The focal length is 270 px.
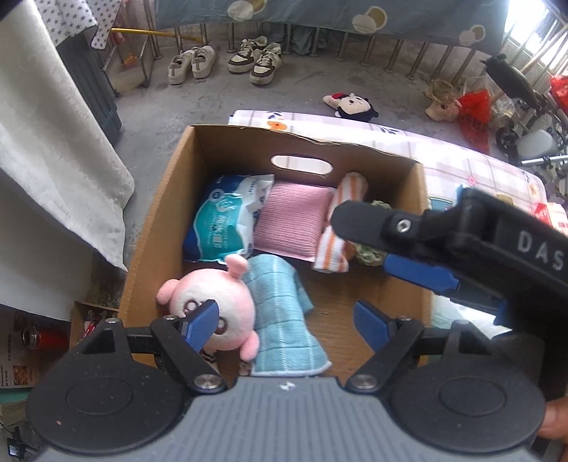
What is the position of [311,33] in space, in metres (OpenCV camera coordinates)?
(0.121, -1.043, 1.021)

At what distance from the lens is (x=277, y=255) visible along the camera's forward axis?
318 mm

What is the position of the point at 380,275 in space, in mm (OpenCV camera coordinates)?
(124, 44, 335)

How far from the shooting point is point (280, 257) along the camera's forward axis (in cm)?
32.3

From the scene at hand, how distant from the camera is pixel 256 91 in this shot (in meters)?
1.020

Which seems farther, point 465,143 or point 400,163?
point 465,143

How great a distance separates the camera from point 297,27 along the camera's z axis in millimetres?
998

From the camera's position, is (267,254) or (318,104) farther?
(318,104)

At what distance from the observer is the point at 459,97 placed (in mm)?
1073

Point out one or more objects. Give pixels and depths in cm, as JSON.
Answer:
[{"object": "cardboard box", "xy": [149, 227], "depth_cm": 23.2}, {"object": "pink plush", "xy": [235, 299], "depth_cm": 26.0}, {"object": "blue towel", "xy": [284, 313], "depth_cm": 26.9}]

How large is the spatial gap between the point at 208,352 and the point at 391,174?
0.308 metres

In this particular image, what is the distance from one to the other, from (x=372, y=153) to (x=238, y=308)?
0.227 meters

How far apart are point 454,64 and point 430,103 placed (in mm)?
357

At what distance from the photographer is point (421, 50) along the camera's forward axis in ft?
3.303

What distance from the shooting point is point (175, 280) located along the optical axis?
273 mm

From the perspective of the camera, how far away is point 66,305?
1.762 ft

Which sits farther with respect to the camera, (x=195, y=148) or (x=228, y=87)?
(x=228, y=87)

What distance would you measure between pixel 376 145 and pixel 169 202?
0.340 metres
